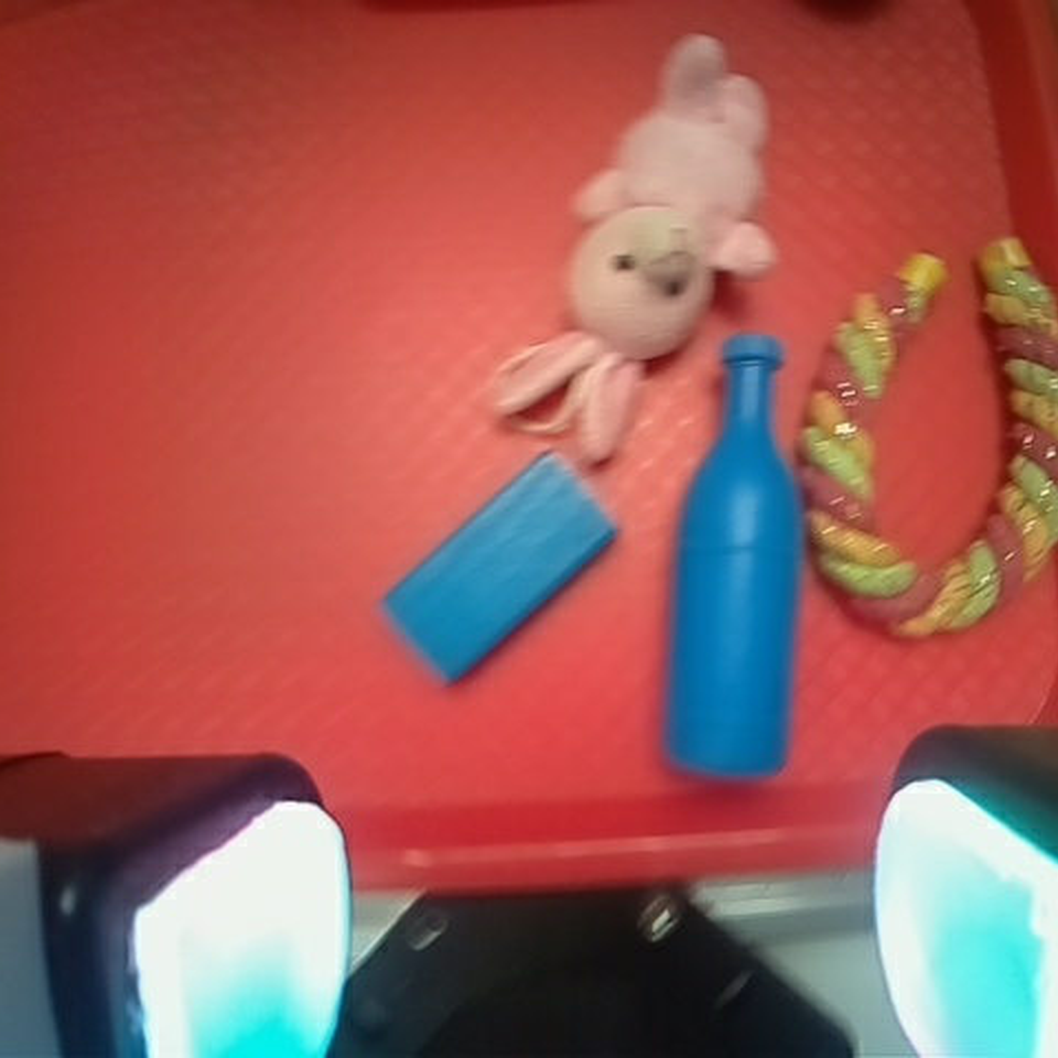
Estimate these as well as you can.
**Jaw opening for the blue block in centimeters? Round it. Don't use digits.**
three centimetres

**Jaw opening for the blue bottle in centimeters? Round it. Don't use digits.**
three centimetres

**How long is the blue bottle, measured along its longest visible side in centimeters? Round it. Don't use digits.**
eleven centimetres

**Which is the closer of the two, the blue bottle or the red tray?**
the blue bottle

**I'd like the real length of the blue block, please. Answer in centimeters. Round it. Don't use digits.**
six centimetres

